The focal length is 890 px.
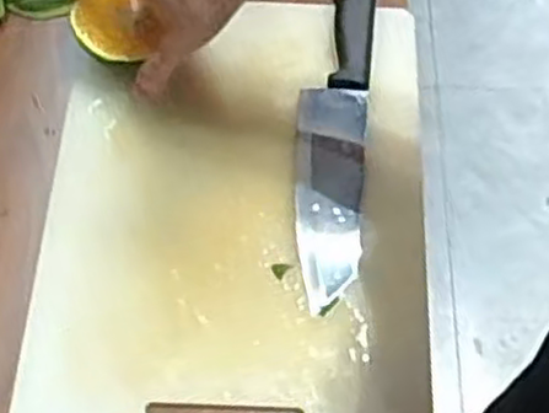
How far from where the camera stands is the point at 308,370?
55.1 cm

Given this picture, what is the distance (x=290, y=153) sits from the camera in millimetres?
625

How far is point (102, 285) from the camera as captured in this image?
580mm

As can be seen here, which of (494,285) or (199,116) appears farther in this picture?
(494,285)

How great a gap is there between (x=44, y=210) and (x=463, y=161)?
105.8cm

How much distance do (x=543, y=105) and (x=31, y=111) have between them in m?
1.202

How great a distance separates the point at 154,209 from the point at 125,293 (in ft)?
0.202

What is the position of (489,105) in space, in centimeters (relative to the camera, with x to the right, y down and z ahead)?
(39.5, -18.6, 161.7)

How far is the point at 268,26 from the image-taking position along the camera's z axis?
0.662 m

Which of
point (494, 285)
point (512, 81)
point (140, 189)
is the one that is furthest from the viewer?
point (512, 81)

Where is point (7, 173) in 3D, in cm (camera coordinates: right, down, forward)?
(-18.4, -2.3, 61.7)

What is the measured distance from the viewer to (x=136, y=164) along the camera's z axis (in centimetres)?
61.5

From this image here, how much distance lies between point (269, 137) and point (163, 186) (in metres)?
0.083

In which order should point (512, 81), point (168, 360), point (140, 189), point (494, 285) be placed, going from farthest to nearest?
point (512, 81) → point (494, 285) → point (140, 189) → point (168, 360)

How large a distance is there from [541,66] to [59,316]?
4.370 ft

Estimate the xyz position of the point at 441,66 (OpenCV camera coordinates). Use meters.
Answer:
(0.316, -0.264, 1.663)

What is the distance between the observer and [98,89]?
63.5cm

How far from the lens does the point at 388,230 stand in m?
0.597

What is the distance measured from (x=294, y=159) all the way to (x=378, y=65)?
94 millimetres

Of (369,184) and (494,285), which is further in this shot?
(494,285)

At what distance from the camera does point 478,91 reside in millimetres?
1635

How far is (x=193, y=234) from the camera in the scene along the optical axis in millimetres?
597

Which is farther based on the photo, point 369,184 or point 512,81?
point 512,81
